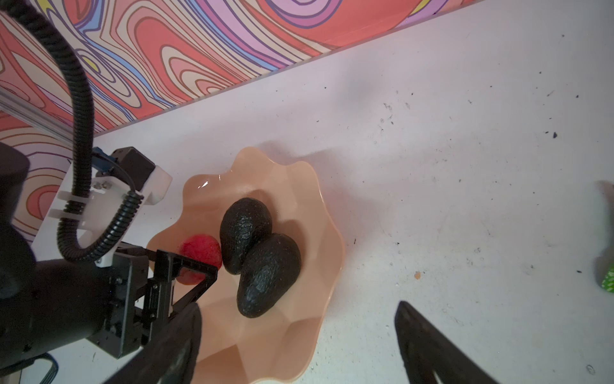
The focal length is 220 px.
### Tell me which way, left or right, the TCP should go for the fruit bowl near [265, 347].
left

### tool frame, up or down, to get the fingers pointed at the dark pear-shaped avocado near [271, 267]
down

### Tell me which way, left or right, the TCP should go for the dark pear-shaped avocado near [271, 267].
left

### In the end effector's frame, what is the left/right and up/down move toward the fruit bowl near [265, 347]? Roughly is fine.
left 3 cm, then down 14 cm

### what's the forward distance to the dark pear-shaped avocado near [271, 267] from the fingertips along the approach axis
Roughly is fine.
about 10 cm

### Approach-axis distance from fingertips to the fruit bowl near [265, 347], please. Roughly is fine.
about 7 cm

